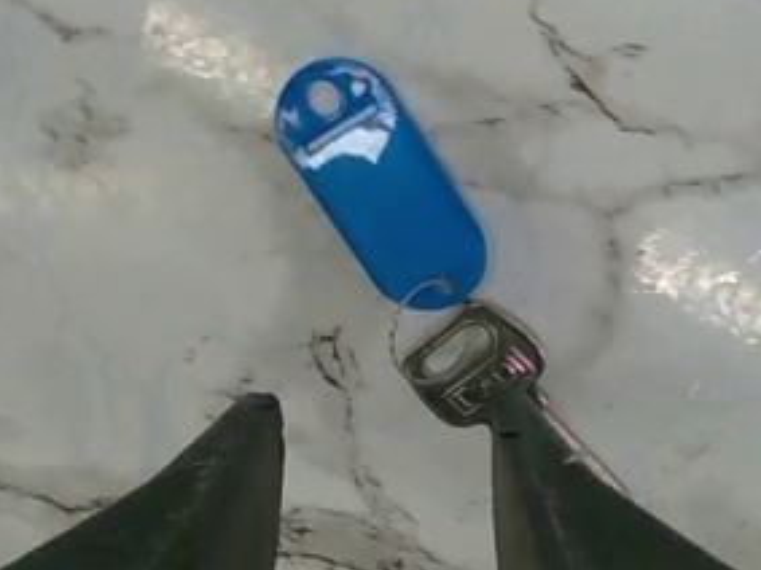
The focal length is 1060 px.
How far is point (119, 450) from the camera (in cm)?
21.3
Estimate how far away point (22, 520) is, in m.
0.22
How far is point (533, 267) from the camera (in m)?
0.19
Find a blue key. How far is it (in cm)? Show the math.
Pixel: (350, 138)
Edge pixels: (303, 67), (458, 300)
Size in pixels = √((458 − 303)² + (300 − 67)²) = 280 px
Physical size ≈ 4.8 cm
Depth = focal length × physical size ÷ size in pixels = 1060 × 4.8 ÷ 280 = 18.2 cm
